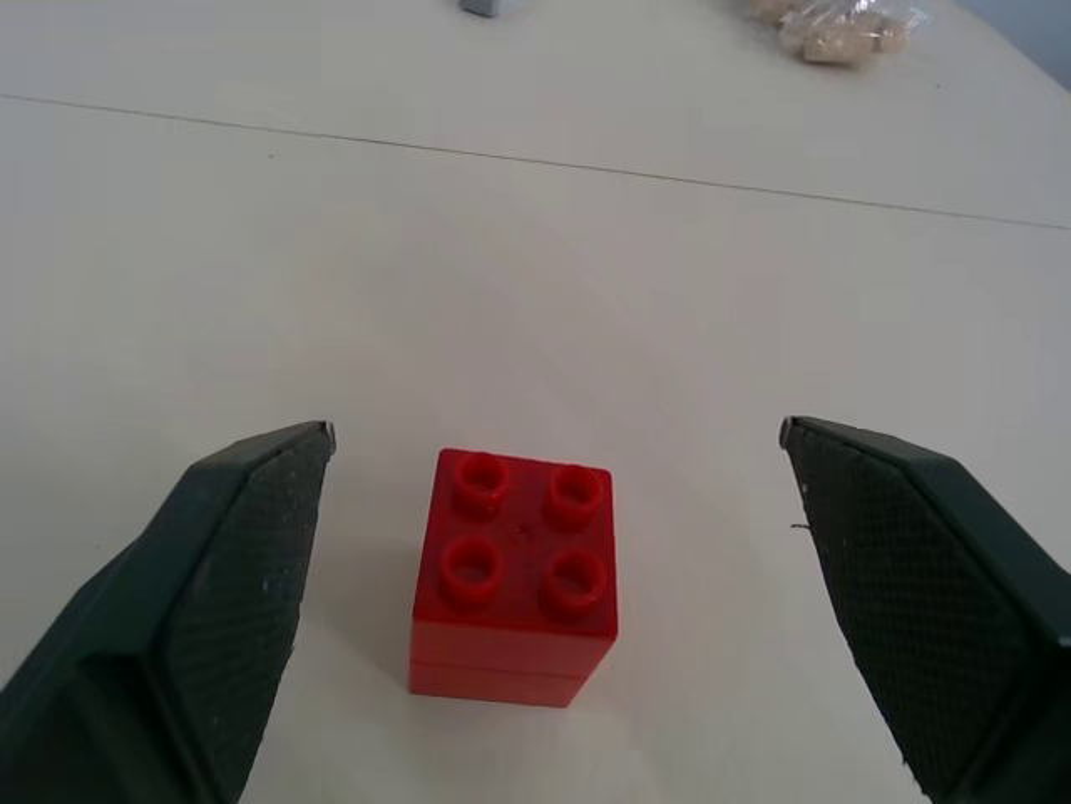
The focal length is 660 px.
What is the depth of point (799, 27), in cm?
38.8
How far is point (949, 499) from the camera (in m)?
0.07
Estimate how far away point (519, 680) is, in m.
0.12
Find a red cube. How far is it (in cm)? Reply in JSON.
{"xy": [511, 575], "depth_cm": 10.9}
